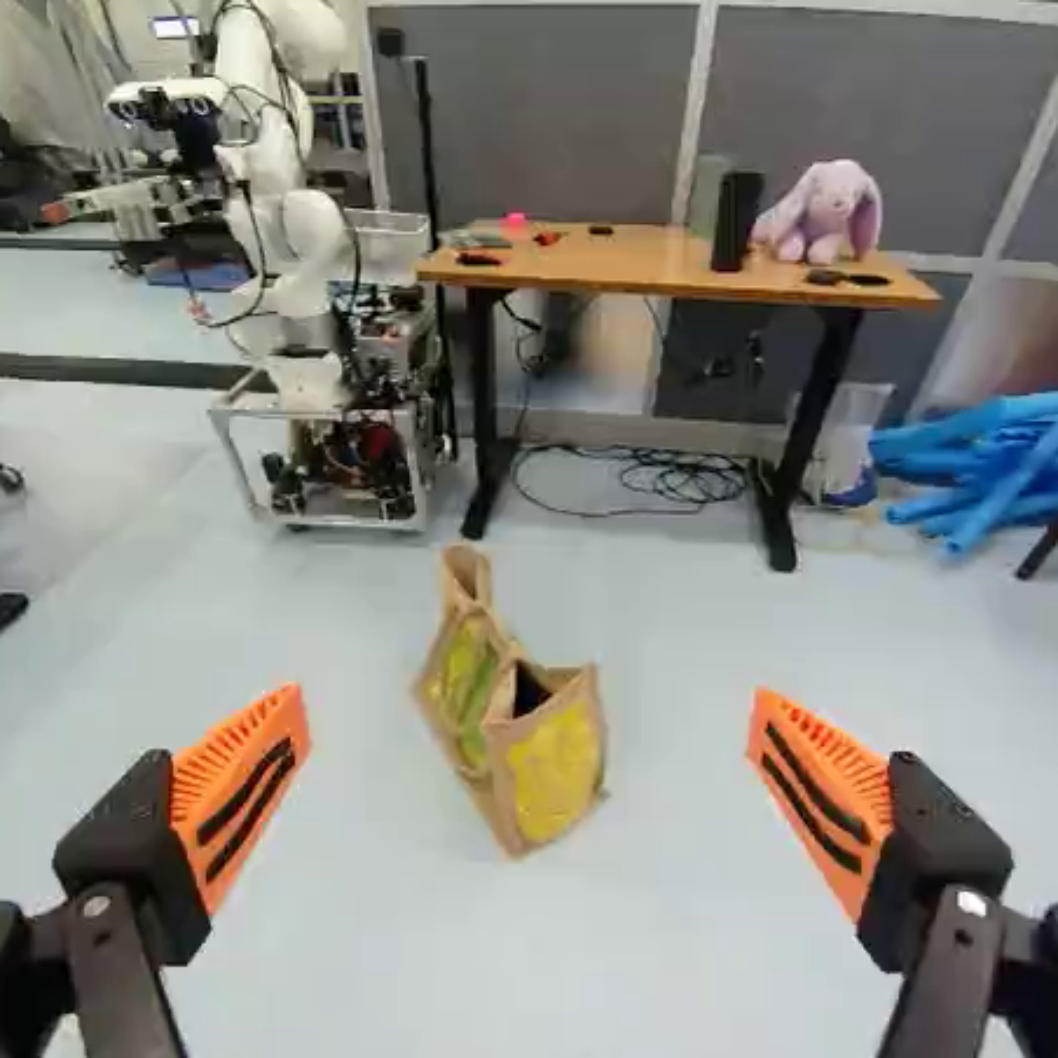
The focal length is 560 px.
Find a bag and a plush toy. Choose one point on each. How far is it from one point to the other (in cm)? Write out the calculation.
Bag: pixel (518, 724), depth: about 80.1 cm
Plush toy: pixel (825, 221), depth: about 117.1 cm
Gap across the image: about 116.5 cm
Depth gap = 117.1 - 80.1 = 37.0 cm
Straight-line distance = sqrt(gap across the image^2 + depth gap^2) = sqrt(116.5^2 + 37.0^2) = 122.2 cm
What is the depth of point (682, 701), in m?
1.206
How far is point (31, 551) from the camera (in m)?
1.579
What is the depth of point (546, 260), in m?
1.228
